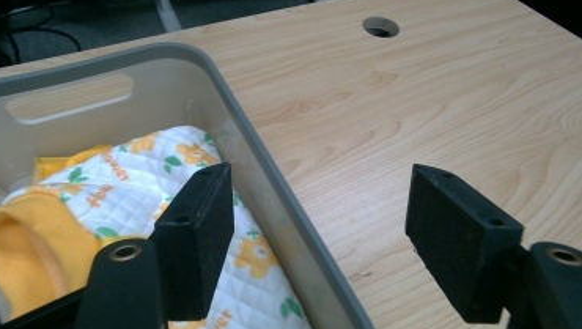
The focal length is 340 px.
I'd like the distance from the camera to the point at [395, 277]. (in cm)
25.2 centimeters.

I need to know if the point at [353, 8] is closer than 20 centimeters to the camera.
Nope.

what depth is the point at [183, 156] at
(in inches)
9.6 inches.

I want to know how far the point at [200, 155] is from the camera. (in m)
0.253 meters.

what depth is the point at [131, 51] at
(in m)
0.246 meters.

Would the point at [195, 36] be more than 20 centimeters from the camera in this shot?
Yep.

